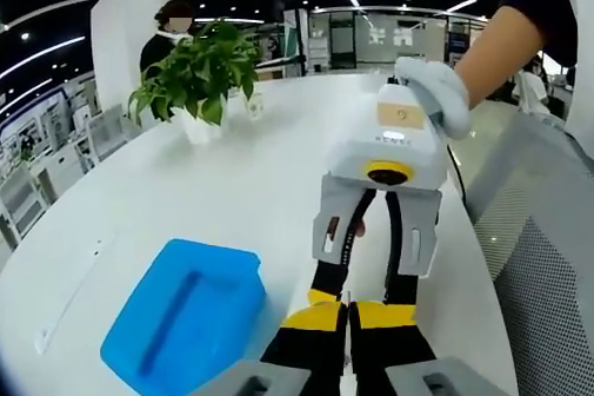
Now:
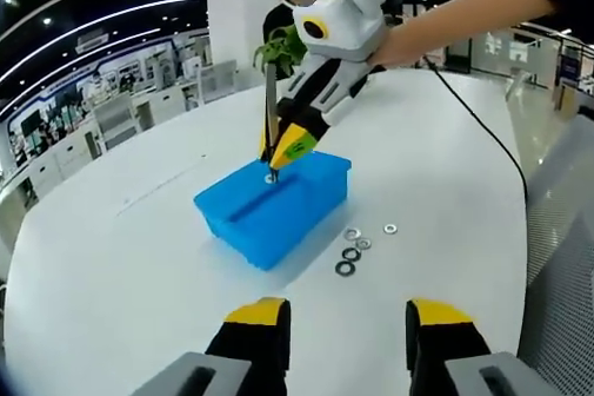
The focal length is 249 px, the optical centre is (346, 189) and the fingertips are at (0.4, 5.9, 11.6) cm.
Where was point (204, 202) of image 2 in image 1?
[111, 350]
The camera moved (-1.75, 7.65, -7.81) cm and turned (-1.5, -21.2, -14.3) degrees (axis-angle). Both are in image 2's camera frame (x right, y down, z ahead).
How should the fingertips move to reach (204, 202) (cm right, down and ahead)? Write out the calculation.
In image 1: (111, 350)
Lens distortion: too large to triangulate
Depth ≈ 26.1 cm
Right of the camera ≈ -16.9 cm
Down from the camera ≈ 1.5 cm
From the fingertips = (right, down, depth) - fingertips = (-16.9, 1.5, 26.1) - (0.4, 5.9, 11.6) = (-17.3, -4.4, 14.5) cm
Between the fingers? no
